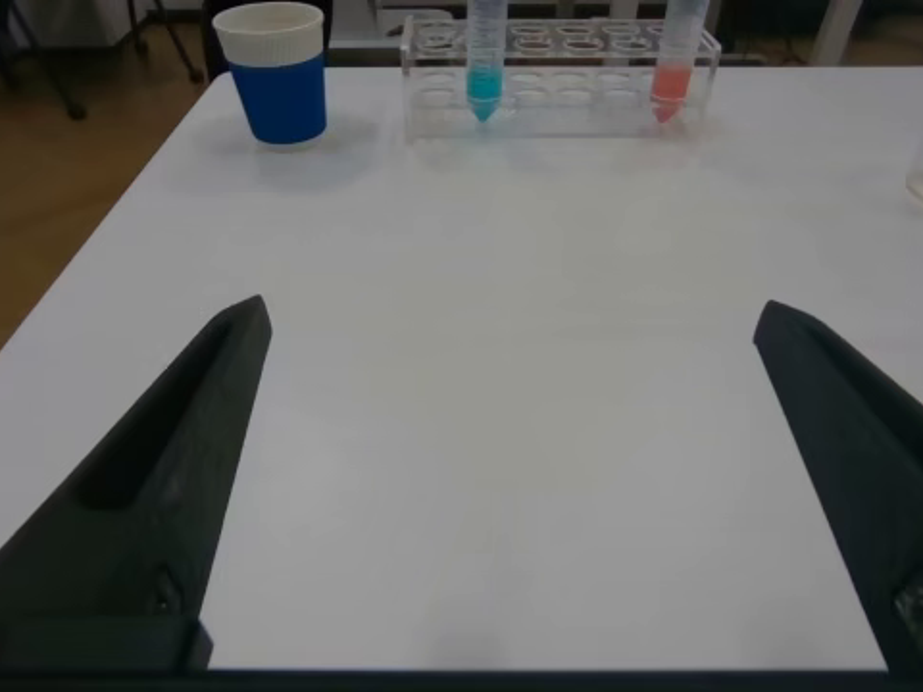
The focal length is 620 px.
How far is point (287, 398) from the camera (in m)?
0.300
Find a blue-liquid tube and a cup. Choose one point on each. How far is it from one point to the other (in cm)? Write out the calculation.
Blue-liquid tube: at (481, 50), depth ≈ 46.3 cm
Cup: at (272, 41), depth ≈ 42.0 cm
Offset in the image plane ≈ 14.4 cm
Depth offset = 46.3 - 42.0 = 4.3 cm
Total distance = √(offset in the image plane² + depth offset²) = √(14.4² + 4.3²) = 15.0 cm
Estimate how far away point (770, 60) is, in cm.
268.4
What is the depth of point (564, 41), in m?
0.514
